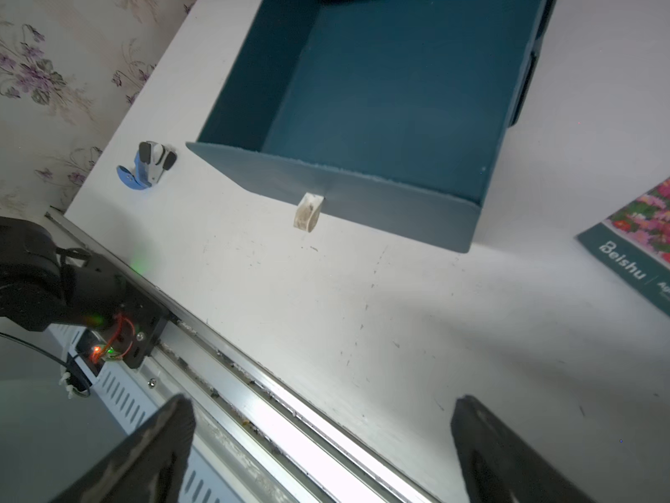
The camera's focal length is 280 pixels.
Q1. Report the depth value at the teal drawer near 382,87.
A1. That's 8 inches.

Q2. How far does the camera sit from the metal rail near 260,392?
A2. Looks like 10 inches.

Q3. Say which is more distant from the camera: point 102,412 or point 615,483.
A3. Point 102,412 is further.

